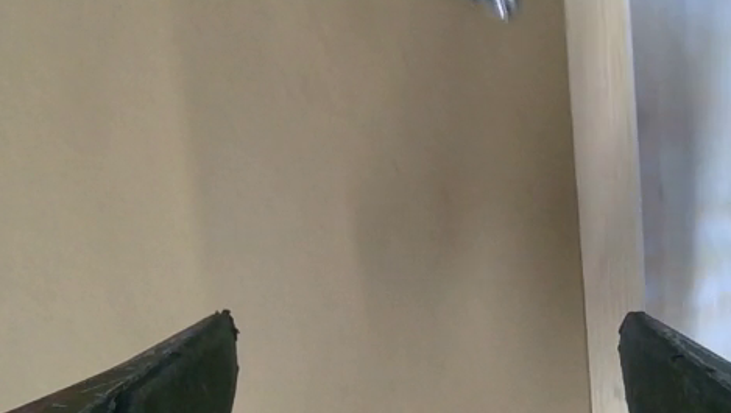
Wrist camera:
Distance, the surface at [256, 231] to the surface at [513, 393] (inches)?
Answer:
3.8
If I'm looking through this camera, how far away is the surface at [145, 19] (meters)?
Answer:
0.222
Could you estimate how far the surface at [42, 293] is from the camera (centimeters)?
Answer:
26.2
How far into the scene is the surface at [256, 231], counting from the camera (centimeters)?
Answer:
22.3
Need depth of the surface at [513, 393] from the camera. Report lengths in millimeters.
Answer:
201
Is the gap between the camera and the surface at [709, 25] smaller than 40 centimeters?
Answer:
yep
